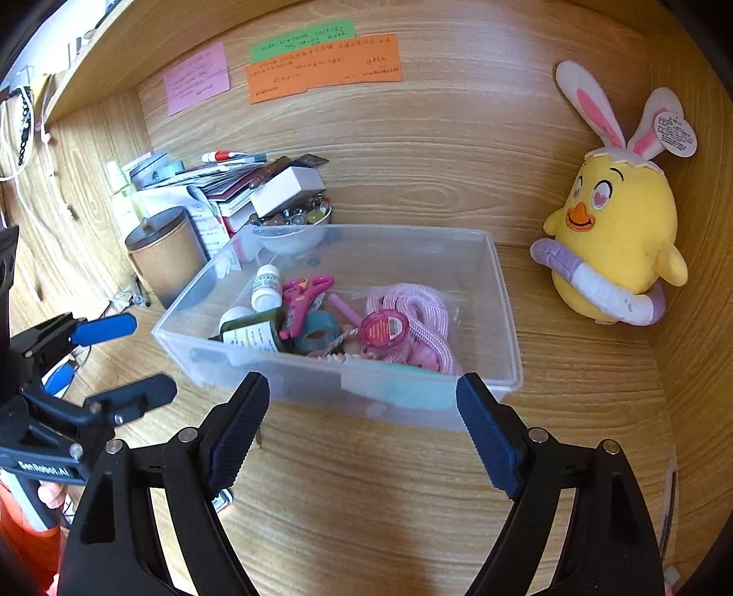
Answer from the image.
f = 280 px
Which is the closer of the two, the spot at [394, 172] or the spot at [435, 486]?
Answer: The spot at [435, 486].
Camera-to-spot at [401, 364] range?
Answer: 17.1 cm.
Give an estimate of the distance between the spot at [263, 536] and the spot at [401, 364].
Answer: 15.5 cm.
